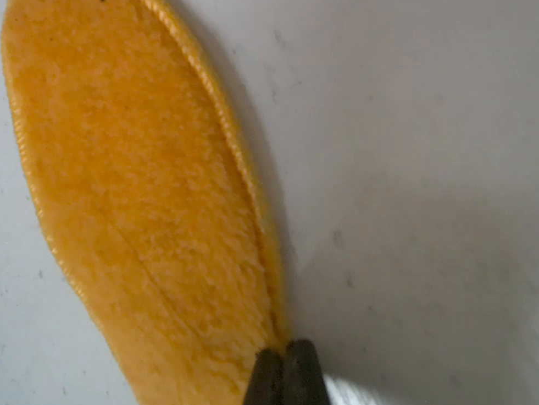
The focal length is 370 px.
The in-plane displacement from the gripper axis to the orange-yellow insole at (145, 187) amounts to 3.7 cm to the left and 3.6 cm up.
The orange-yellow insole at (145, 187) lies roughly 5.7 cm from the fingertips.
